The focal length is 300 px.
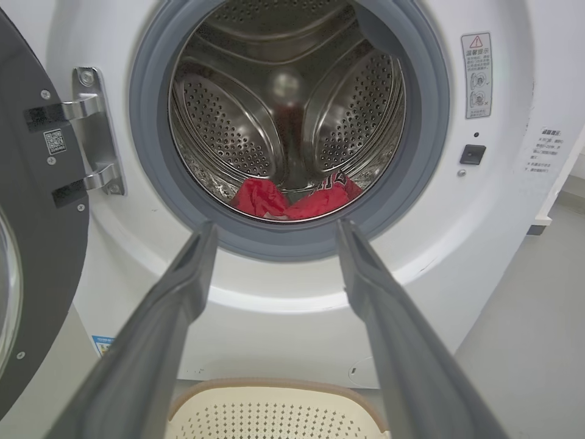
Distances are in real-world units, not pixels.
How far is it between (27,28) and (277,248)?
1.137ft

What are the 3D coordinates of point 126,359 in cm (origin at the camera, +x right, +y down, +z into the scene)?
(-3.4, 2.9, 6.1)

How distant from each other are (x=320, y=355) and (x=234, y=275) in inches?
8.19

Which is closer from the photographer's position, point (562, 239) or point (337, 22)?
point (337, 22)

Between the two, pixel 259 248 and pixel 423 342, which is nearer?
pixel 423 342

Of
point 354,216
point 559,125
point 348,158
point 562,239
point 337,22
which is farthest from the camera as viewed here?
point 562,239

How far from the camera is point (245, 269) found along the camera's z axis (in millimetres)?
428

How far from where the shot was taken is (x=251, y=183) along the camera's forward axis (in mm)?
576

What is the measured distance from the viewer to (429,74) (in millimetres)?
289

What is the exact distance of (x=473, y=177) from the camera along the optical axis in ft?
1.151

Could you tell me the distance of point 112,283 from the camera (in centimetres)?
41.3

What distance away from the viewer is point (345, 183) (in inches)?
20.41

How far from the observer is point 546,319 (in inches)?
30.34

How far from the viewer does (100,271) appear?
400 mm

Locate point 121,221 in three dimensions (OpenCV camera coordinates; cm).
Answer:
(-22.1, 0.2, 38.1)

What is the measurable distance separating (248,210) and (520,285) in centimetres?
82.9

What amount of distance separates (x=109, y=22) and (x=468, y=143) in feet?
1.259

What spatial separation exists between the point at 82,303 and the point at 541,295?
1.089 meters

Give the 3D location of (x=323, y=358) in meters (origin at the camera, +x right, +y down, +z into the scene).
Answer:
(0.051, 0.235, 0.512)

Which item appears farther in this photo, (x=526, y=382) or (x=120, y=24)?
(x=526, y=382)

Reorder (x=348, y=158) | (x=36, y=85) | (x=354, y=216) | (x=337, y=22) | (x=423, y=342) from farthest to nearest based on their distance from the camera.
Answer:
(x=348, y=158)
(x=337, y=22)
(x=354, y=216)
(x=36, y=85)
(x=423, y=342)

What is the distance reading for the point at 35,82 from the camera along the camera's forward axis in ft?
0.763

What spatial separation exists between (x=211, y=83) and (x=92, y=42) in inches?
15.46
